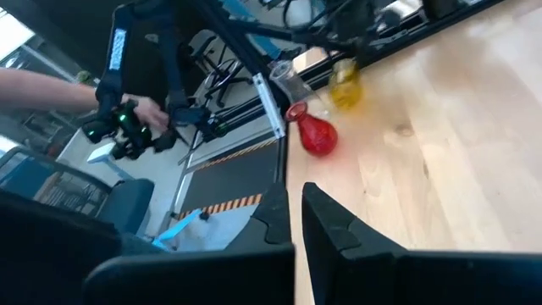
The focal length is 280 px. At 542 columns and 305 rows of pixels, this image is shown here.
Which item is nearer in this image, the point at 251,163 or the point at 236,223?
the point at 236,223

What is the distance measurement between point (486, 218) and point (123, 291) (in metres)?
0.380

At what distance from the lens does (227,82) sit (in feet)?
9.761

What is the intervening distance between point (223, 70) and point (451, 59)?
288.4cm

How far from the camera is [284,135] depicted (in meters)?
0.615

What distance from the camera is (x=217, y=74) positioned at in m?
3.156

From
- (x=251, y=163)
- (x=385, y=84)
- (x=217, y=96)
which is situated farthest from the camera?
(x=217, y=96)

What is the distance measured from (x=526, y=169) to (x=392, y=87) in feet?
0.817

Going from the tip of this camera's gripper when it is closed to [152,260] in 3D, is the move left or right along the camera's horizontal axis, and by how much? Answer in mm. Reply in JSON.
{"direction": "left", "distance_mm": 26}

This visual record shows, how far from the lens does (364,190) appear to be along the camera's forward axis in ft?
1.378

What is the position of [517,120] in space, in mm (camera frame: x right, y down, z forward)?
(314, -38, 344)

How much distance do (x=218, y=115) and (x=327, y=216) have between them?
755mm

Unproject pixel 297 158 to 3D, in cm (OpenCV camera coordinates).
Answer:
(5.5, 1.6, 55.2)

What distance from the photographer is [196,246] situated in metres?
1.868

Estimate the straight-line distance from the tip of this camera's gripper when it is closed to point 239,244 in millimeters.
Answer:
51

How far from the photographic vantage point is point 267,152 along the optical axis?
6.548ft

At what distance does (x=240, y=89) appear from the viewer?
2.823 metres

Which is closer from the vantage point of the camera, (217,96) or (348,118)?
(348,118)

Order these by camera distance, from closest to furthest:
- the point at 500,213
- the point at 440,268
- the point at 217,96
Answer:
1. the point at 440,268
2. the point at 500,213
3. the point at 217,96

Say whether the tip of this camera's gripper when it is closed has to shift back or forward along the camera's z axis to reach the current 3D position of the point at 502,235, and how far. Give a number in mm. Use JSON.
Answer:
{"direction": "forward", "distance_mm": 178}

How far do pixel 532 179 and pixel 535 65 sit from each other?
177 millimetres

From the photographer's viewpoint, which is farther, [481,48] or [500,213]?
[481,48]

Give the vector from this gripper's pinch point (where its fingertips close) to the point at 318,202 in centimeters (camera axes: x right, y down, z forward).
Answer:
(0.4, -0.3, -2.5)

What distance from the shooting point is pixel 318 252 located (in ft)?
0.244

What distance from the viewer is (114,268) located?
3.5 cm

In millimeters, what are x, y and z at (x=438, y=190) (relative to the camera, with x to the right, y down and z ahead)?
(219, 51, 354)

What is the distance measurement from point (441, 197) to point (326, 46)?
1.182 ft
